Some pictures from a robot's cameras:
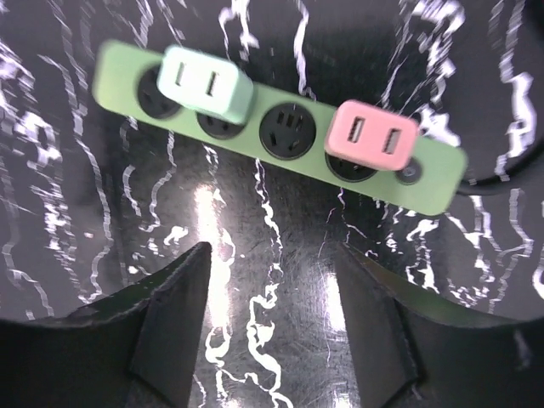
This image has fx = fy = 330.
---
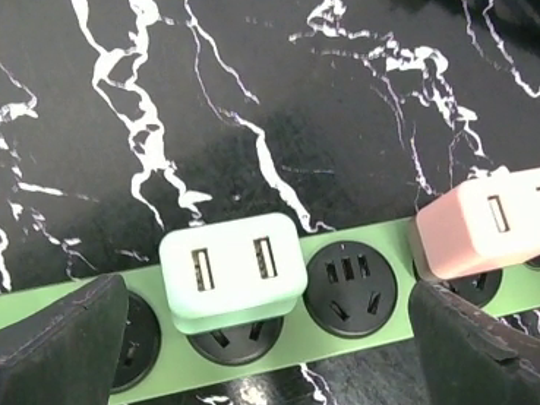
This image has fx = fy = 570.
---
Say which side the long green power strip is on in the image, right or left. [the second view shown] left
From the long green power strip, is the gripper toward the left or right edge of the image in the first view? right
